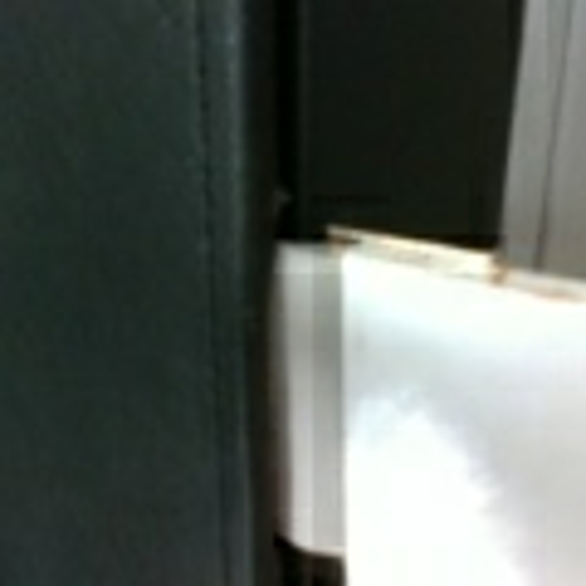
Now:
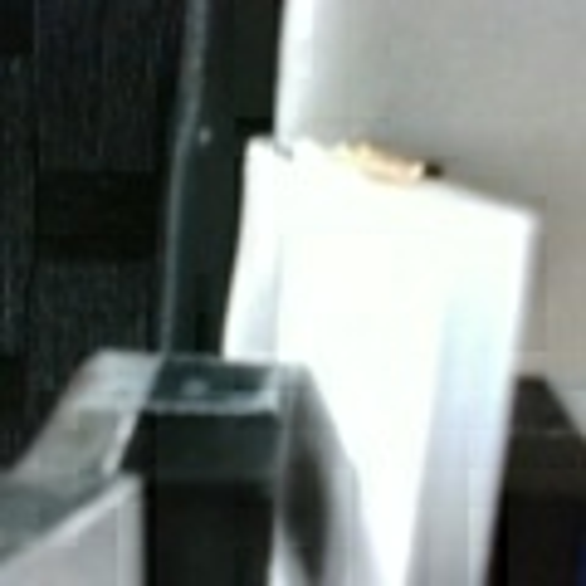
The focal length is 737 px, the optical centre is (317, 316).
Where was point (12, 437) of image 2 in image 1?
out of view
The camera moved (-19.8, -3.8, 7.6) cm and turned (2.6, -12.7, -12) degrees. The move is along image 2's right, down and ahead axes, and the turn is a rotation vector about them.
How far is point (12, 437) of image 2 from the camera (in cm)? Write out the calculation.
In image 1: out of view, so can't triangulate
Estimated depth ≈ 24.9 cm
